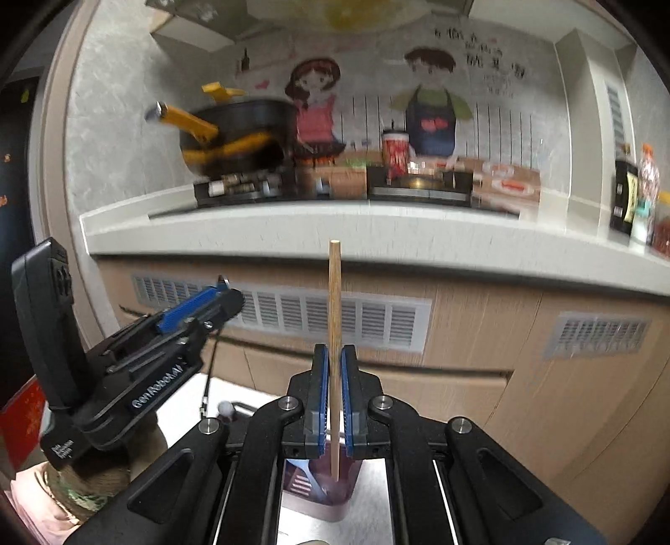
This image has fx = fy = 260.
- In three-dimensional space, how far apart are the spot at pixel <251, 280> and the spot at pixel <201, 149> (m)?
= 0.345
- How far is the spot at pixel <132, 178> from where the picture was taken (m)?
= 0.555
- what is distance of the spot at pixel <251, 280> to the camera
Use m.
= 0.354
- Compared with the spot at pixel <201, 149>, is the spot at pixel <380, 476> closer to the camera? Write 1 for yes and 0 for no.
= 1
